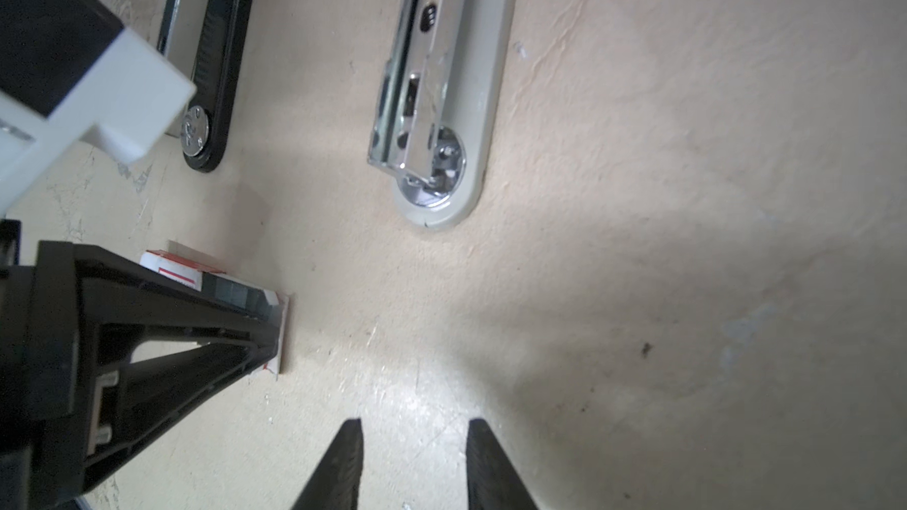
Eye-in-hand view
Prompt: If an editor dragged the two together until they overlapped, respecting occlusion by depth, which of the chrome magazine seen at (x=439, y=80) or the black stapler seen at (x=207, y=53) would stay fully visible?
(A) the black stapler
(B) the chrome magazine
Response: B

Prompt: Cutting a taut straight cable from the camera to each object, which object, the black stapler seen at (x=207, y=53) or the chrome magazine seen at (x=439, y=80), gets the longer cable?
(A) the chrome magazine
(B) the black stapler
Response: B

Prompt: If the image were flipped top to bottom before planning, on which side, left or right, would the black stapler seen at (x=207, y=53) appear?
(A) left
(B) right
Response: A

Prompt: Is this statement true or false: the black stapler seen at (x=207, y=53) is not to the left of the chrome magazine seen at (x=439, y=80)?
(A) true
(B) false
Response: B

